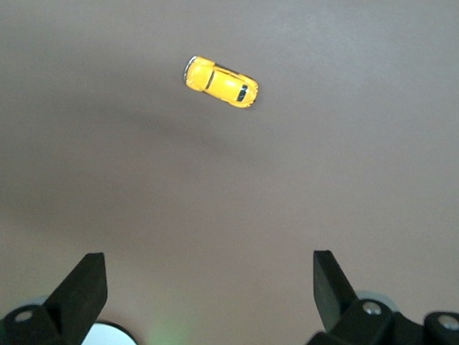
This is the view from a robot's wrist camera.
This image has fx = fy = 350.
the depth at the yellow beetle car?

49.2 centimetres

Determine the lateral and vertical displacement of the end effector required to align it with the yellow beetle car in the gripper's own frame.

left by 2.7 centimetres, up by 9.3 centimetres

